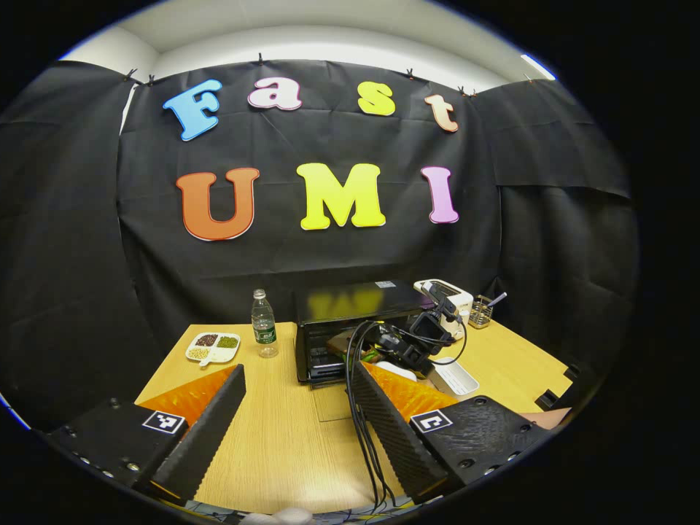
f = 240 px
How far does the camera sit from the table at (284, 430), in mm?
312
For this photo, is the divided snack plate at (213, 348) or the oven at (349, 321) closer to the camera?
oven
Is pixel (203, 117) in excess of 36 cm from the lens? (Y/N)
Y
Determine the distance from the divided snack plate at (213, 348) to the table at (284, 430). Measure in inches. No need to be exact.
14
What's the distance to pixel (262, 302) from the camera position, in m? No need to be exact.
0.54
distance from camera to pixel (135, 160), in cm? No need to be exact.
50
